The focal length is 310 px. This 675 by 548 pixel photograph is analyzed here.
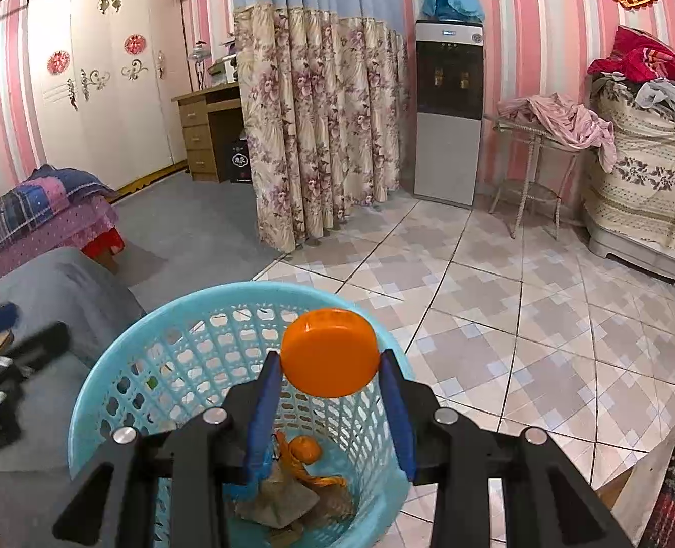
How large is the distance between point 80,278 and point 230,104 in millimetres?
1808

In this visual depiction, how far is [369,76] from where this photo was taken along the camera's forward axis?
115.8cm

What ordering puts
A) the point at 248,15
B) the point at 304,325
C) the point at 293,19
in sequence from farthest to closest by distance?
the point at 293,19
the point at 248,15
the point at 304,325

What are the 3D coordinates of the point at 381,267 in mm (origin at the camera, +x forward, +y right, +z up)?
(1167, 167, 24)

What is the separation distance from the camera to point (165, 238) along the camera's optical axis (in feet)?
4.884

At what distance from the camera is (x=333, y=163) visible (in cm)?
120.1

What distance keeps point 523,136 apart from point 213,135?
197.9 cm

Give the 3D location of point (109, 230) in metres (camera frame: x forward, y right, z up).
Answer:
(1.061, -0.977, 0.191)

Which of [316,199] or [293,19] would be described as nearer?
[293,19]

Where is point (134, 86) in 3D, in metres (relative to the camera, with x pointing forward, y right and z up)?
(1.933, -1.781, 1.677)

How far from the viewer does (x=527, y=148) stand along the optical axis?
1451 mm

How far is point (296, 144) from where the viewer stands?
101.8 cm

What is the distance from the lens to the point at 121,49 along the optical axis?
1.649 meters

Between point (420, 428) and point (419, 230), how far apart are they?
4.570ft

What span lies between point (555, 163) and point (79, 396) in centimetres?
201.4

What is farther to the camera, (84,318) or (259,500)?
(84,318)

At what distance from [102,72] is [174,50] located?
783 millimetres

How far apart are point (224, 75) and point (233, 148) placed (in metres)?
0.709

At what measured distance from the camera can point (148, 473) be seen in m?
0.056

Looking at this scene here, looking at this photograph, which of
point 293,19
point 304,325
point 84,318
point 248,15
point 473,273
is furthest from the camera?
point 473,273

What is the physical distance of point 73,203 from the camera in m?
0.900

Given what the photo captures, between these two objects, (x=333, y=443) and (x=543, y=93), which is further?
(x=543, y=93)

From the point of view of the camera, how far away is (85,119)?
1660 mm
